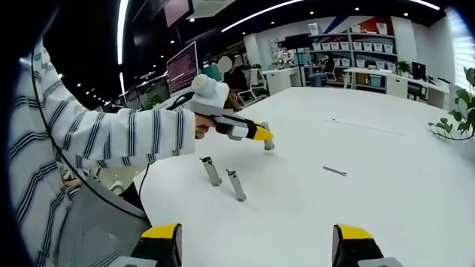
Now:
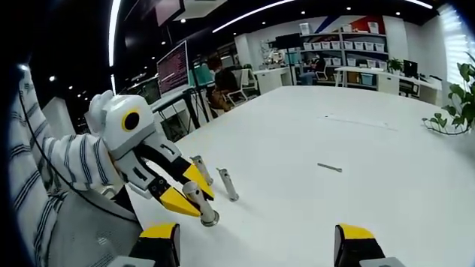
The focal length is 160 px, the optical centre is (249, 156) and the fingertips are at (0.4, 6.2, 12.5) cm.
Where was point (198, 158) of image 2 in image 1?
[208, 159]
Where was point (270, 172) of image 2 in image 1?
[277, 174]
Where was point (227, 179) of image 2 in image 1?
[235, 180]
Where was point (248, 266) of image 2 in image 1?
[251, 264]
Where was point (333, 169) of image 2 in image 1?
[338, 173]
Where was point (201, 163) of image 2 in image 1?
[211, 164]
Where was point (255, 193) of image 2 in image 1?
[261, 195]
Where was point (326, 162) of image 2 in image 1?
[331, 166]
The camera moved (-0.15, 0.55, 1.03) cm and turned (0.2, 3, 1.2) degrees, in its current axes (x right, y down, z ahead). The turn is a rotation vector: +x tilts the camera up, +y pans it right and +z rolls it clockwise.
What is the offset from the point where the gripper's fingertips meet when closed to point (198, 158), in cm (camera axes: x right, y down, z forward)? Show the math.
In image 1: (208, 159)
Lens distortion: small
Corrected for the turn = (208, 159) rotated by (-0.2, -3, -1.2) degrees = (199, 161)
Disparity in y = 161 - 158 = 3 px, too small to triangulate
Depth by eye ≈ 29.8 cm
Right of the camera ≈ -9.9 cm
Down from the camera ≈ 0.4 cm
From the fingertips = (right, down, depth) - fingertips = (-9.9, 0.4, 29.8) - (0.4, 6.2, 12.5) = (-10.3, -5.8, 17.3) cm
Is that point where the fingertips would close? no
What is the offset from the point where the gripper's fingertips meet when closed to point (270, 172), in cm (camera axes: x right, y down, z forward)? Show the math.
In image 1: (277, 174)
Lens distortion: small
Corrected for the turn = (277, 174) rotated by (-0.2, -3, -1.2) degrees = (269, 174)
Disparity in y = 174 - 172 = 2 px, too small to triangulate
Depth by eye ≈ 31.8 cm
Right of the camera = (x - centre x) · depth / focal length = (270 - 249) · 31.8 / 160 = 4.2 cm
Down from the camera = (y - centre y) · depth / focal length = (172 - 156) · 31.8 / 160 = 3.2 cm
From the fingertips = (right, down, depth) - fingertips = (4.2, 3.2, 31.8) - (0.4, 6.2, 12.5) = (3.8, -3.0, 19.3) cm
Is that point where the fingertips would close? no
